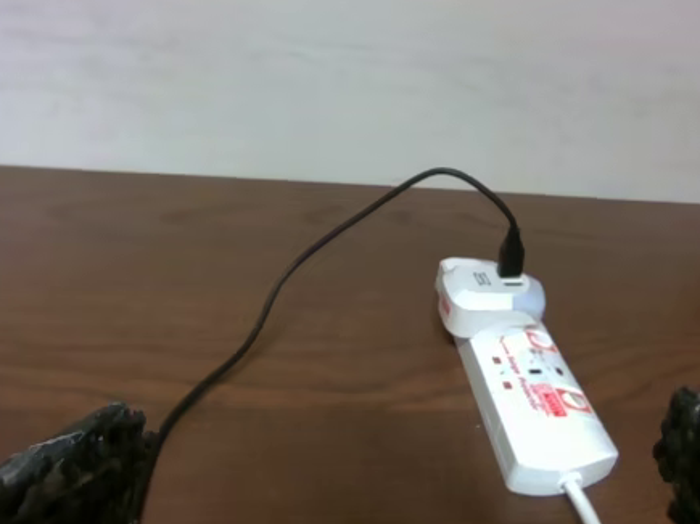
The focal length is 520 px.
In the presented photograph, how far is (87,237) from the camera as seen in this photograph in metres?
0.482

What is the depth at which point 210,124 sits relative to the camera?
583 millimetres

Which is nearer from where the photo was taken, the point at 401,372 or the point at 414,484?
the point at 414,484

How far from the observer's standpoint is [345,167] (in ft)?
2.021

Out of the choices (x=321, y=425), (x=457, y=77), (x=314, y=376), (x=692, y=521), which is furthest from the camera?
(x=457, y=77)

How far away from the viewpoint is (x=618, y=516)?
0.268 meters

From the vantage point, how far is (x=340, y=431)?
308 millimetres

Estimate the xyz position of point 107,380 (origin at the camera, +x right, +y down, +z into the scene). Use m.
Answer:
(-0.150, 0.074, 0.335)

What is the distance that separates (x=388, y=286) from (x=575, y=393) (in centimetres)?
17.7

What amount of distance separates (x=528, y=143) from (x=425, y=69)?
0.155 m

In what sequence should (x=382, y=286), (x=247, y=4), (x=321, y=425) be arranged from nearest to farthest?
(x=321, y=425), (x=382, y=286), (x=247, y=4)

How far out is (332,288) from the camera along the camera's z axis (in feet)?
1.426

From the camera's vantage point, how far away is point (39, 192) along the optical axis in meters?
0.549

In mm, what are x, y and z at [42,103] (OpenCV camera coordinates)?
(-320, -166, 564)

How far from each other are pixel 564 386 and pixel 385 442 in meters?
0.116

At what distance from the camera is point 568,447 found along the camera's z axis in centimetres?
27.5

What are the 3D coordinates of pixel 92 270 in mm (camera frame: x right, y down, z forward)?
(-208, 7, 437)

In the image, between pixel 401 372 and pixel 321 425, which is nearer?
pixel 321 425

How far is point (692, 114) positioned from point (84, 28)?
2.236 ft

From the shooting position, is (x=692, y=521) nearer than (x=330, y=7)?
Yes

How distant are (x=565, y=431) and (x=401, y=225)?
29.7 cm

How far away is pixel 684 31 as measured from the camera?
0.550 meters

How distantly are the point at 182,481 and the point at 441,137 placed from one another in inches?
18.07
